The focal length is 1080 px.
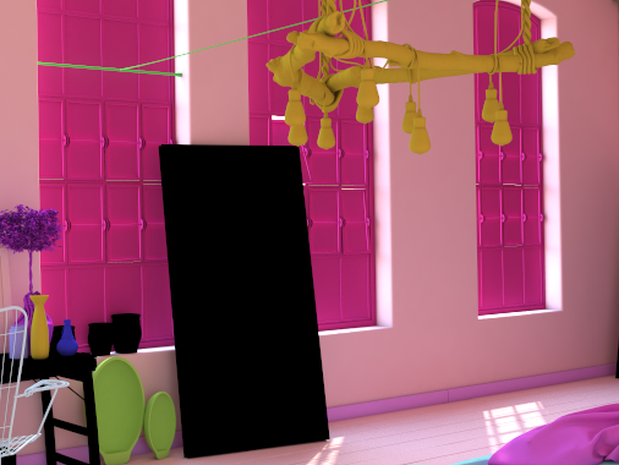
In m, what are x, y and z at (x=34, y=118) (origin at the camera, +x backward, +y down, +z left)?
(-7.13, -0.76, 1.83)

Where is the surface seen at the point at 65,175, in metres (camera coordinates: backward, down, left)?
(-7.50, -0.40, 1.71)

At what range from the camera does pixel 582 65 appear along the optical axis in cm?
1104

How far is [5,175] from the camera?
6.99 m

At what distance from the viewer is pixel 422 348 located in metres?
9.53

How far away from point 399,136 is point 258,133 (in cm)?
138

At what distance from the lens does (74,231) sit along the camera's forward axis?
756 cm

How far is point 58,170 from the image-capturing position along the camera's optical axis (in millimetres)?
7476

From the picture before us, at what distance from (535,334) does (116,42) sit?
5068 millimetres

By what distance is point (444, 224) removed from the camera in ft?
31.9

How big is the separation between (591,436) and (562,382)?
4358 millimetres

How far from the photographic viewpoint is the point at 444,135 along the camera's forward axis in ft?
31.9

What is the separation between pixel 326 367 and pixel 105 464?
2.22 m

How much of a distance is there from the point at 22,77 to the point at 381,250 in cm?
361

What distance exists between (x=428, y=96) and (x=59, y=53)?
11.5ft

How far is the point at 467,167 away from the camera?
992 centimetres

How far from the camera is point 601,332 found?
11.2m

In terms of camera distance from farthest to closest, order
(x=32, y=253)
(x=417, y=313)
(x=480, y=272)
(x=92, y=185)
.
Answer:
(x=480, y=272) > (x=417, y=313) > (x=92, y=185) > (x=32, y=253)

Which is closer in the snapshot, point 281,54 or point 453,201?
point 281,54

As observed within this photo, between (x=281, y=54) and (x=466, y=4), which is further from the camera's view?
(x=466, y=4)

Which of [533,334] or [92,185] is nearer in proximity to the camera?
[92,185]

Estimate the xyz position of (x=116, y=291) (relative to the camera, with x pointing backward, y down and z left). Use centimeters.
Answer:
(-779, 43, 140)

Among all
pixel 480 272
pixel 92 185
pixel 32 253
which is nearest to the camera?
pixel 32 253
